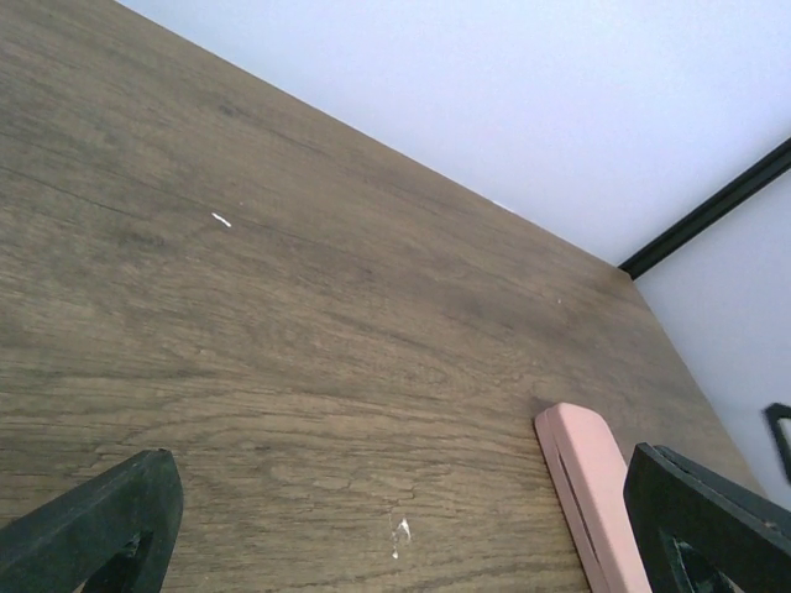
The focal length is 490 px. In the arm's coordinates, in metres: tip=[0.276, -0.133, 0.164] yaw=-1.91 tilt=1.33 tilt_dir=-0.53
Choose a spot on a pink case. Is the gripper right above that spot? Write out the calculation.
Pink case: pixel (583, 457)
Going straight down, the gripper lands: below the picture
Error right in the picture ≈ 0.259 m
Error up in the picture ≈ 0.143 m
Picture right, in the arm's axes = (cos(yaw), sin(yaw)) = (cos(-1.91), sin(-1.91)) = (-0.333, -0.943)
Picture up, in the arm's axes = (-sin(yaw), cos(yaw)) = (0.943, -0.333)
Move = error right × picture right + error up × picture up = 0.259 × (-0.333, -0.943) + 0.143 × (0.943, -0.333) = (0.049, -0.292) m
Goal = tip + move = (0.276, -0.133) + (0.049, -0.292) = (0.325, -0.425) m
Distance to move = √(0.049² + (-0.292)²) = 0.296 m
Lined up (within 0.02 m)? 0.296 ≥ 0.02, so no
